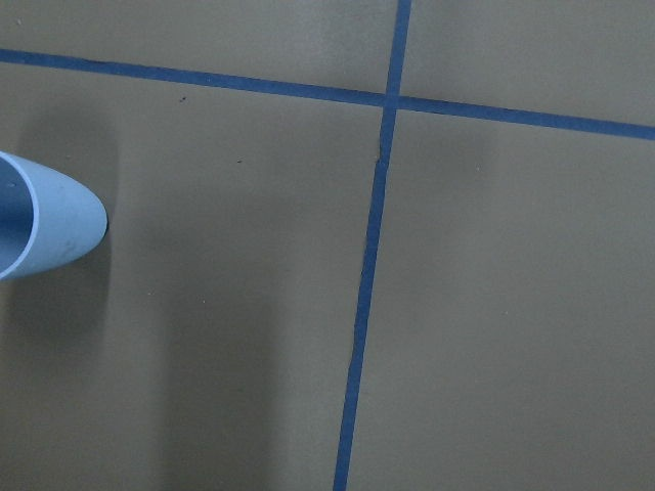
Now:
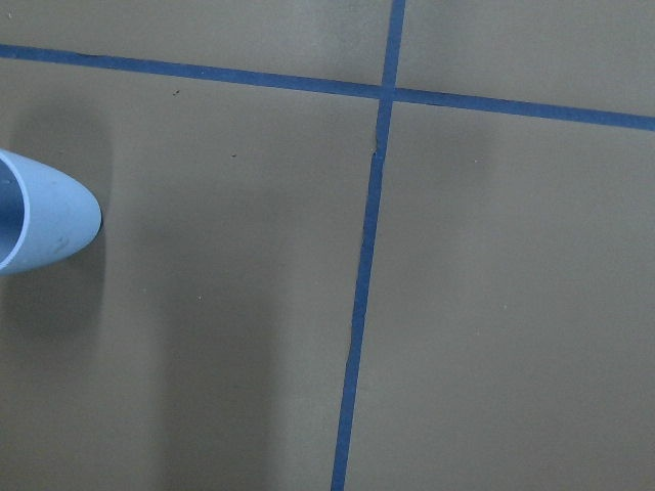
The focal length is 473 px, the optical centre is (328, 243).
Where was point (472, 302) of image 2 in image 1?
[473, 308]
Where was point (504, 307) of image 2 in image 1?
[505, 313]
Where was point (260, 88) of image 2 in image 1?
[265, 95]
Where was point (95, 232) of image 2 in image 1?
[101, 236]
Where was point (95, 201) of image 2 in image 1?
[101, 205]
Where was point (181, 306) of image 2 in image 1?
[185, 310]
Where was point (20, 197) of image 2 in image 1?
[29, 201]
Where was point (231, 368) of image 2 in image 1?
[235, 372]
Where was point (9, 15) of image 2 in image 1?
[18, 21]
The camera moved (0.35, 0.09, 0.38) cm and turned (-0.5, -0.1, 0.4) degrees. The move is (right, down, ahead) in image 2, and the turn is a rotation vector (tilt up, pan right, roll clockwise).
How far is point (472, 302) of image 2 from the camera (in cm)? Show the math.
Match in image 1: (473, 308)
Lens distortion: small
With the camera's turn undone = (473, 308) rotated by (0.5, 0.1, -0.4) degrees = (474, 303)
Disparity in x = 474 - 472 = 2 px, too small to triangulate
Estimated depth: about 36.1 cm
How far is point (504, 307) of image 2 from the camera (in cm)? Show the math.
Match in image 1: (505, 313)
Lens distortion: small
With the camera's turn undone = (505, 313) rotated by (0.5, 0.1, -0.4) degrees = (506, 308)
Disparity in x = 506 - 504 = 2 px, too small to triangulate
Estimated depth: about 36.1 cm
